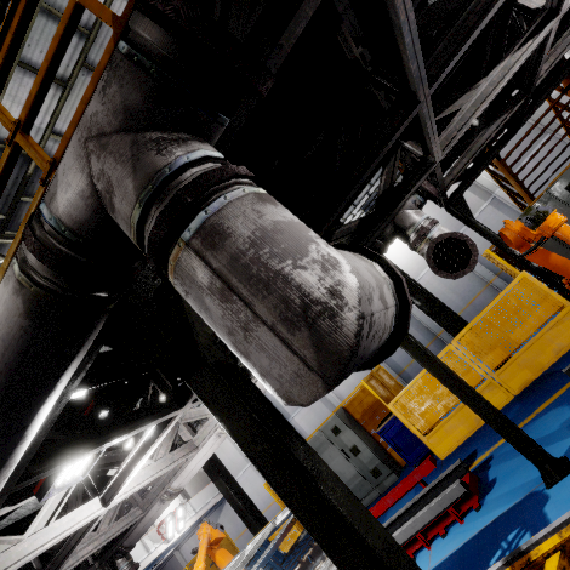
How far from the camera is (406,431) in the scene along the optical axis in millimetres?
9429

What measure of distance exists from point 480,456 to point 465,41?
649 cm

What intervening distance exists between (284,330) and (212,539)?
7548mm

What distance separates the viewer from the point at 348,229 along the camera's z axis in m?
5.69

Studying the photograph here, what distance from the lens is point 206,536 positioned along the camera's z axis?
6.94 meters

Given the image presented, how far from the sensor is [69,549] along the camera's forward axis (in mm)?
5351

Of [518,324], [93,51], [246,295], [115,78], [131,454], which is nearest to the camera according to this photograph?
[246,295]

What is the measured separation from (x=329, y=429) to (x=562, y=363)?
580 cm

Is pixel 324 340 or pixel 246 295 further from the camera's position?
pixel 246 295

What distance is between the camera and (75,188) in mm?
1445

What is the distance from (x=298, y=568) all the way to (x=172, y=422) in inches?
95.0

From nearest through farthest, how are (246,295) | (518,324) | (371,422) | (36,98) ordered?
(246,295) → (36,98) → (518,324) → (371,422)

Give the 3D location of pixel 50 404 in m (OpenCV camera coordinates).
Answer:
(-1.26, 0.64, 2.01)

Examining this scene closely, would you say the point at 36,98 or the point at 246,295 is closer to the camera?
the point at 246,295

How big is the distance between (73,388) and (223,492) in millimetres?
11174

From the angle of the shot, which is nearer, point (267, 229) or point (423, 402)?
point (267, 229)

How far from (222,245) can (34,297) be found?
3.22 feet

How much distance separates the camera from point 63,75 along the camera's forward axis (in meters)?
6.47

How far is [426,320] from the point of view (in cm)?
2385

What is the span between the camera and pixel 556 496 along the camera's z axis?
4.40 m

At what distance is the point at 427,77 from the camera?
3343 mm

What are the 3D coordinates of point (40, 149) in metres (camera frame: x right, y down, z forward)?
(-1.67, -0.93, 2.53)

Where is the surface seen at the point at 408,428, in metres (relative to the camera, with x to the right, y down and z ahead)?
(2.87, 3.38, 9.42)
